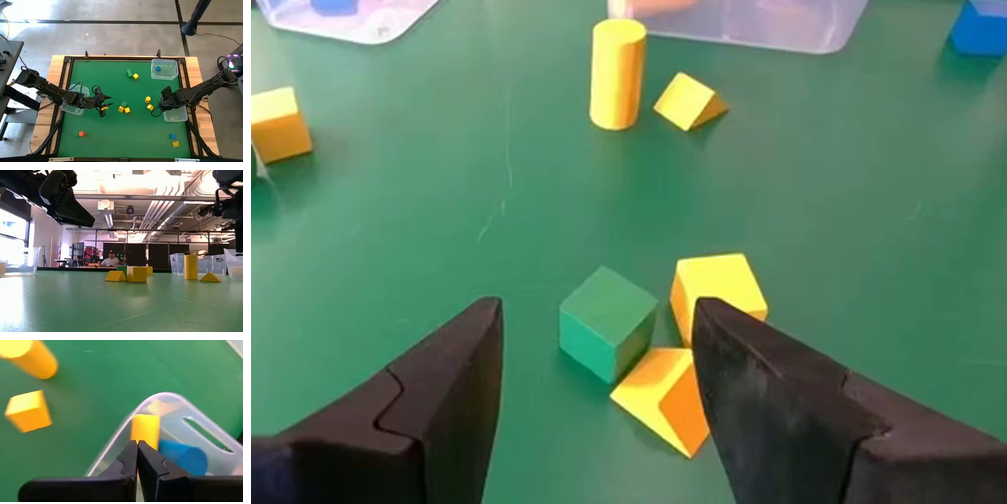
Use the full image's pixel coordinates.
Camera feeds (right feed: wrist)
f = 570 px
(1) I'd like to know the width of the green cube at pixel x=605, y=323.
[A] 39 millimetres
[B] 70 millimetres
Solution: A
(2) Need depth of the green cube at pixel x=605, y=323 from the camera.
[A] 225 millimetres
[B] 481 millimetres
Solution: A
